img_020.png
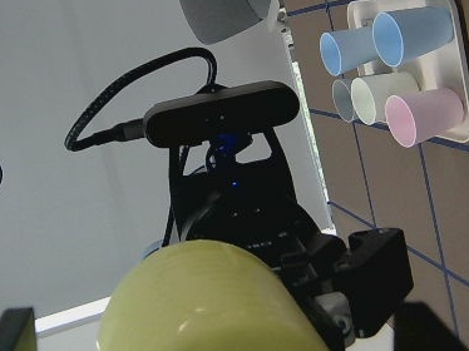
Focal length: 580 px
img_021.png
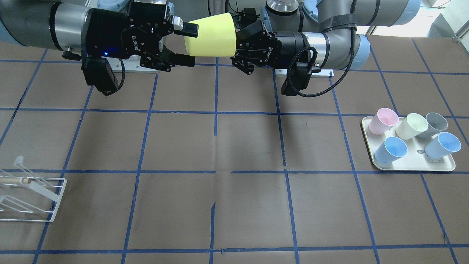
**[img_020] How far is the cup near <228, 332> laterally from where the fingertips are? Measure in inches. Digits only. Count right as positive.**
0.2

